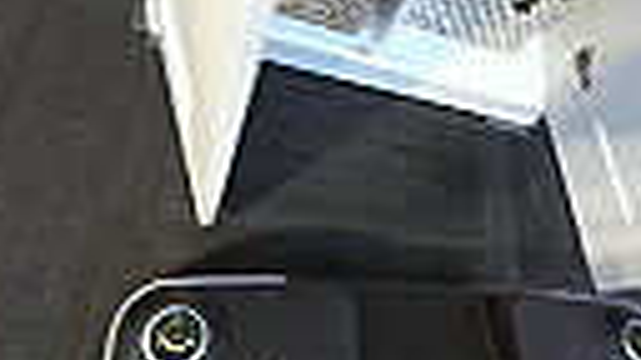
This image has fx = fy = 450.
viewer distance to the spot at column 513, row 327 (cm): 50.3
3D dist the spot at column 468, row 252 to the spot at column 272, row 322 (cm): 51.8
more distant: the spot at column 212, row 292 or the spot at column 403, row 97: spot at column 403, row 97
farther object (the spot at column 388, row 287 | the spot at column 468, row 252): spot at column 468, row 252
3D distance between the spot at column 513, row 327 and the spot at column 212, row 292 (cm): 33.9
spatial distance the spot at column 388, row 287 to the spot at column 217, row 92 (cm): 31.3
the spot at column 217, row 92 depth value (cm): 34.5
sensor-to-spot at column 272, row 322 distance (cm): 42.8
